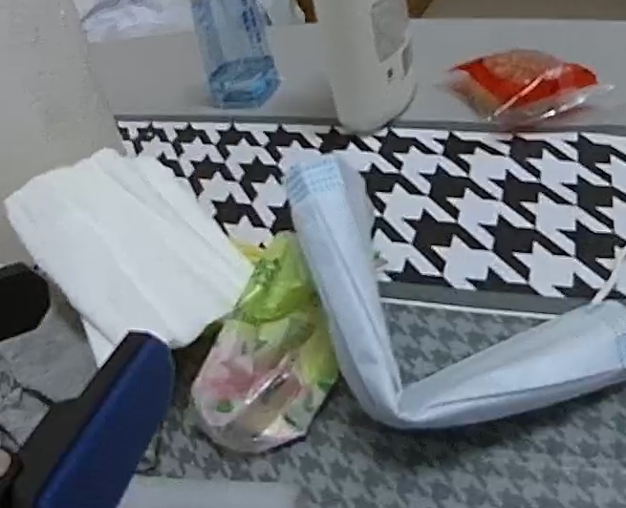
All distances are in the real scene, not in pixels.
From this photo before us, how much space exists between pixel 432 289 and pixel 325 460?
0.278 ft

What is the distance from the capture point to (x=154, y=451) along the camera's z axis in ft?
0.675

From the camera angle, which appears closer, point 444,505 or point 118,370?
point 118,370

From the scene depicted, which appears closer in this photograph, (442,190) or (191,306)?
(191,306)

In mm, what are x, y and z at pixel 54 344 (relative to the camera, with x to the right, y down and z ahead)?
(-112, 41, 234)

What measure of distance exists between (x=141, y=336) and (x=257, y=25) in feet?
1.008

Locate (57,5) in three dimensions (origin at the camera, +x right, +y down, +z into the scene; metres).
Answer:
(-0.152, -0.134, 0.291)

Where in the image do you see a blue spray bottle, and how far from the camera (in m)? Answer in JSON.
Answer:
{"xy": [228, 27], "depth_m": 0.356}

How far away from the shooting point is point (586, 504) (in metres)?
0.156

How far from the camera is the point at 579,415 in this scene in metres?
0.178

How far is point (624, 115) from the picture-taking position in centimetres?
29.1

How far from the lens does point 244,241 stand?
0.286 metres

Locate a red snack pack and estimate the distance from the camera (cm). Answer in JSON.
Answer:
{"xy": [528, 84], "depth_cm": 29.0}

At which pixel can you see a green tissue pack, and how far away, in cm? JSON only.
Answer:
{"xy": [269, 351], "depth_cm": 19.6}

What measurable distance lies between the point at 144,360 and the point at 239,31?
0.985ft

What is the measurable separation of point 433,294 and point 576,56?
22.5 centimetres

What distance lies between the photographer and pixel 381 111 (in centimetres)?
32.3

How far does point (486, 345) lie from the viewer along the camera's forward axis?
21.0 centimetres

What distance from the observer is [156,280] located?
0.219 m
